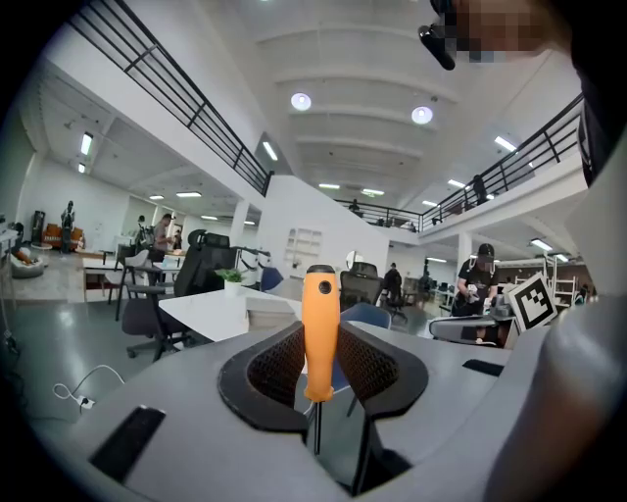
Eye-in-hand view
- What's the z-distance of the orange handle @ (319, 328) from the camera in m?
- 0.09 m.
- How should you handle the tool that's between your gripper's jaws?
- Keep a firm grip on its handle and keep its metal shaft pointed away from people.
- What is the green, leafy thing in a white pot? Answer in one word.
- Plant
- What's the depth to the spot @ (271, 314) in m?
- 0.66 m.
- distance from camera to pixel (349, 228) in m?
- 4.08 m.
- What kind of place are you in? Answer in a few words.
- A large open workspace with a balcony
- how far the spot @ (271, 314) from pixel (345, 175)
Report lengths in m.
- 7.44 m.
